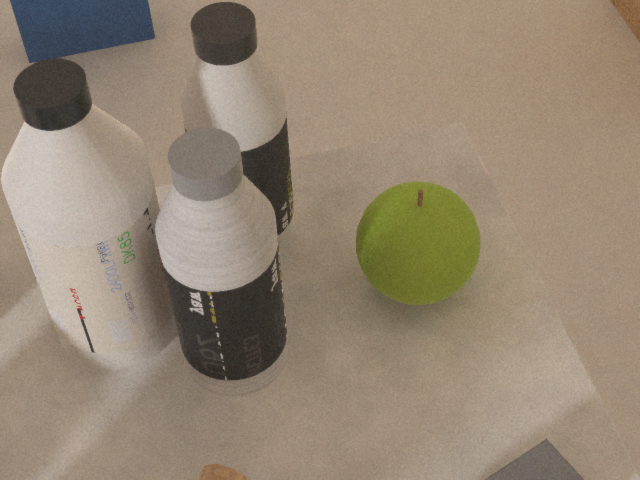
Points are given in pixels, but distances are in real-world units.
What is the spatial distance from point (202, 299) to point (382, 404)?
0.114 meters

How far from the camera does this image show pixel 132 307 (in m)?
0.528

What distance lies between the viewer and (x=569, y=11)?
6.447ft

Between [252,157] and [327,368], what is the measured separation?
11.3 centimetres

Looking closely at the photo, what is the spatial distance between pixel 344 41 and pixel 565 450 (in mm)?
1482

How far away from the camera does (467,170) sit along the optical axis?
641 millimetres

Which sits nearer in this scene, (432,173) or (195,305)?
(195,305)

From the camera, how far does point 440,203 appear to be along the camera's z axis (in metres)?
0.548

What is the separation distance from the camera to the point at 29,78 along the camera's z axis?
0.456 m

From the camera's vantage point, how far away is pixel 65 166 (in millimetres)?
464

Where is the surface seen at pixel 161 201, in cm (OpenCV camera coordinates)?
(-9.1, -2.2, 63.3)

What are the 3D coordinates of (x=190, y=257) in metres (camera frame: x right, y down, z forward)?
(-0.055, 0.007, 0.469)

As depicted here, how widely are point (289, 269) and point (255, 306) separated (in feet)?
0.334

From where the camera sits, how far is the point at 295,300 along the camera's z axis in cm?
58.5

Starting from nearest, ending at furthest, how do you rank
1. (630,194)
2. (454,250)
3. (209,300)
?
(209,300) → (454,250) → (630,194)

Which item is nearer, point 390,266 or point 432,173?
point 390,266

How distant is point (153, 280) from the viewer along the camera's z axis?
0.528m
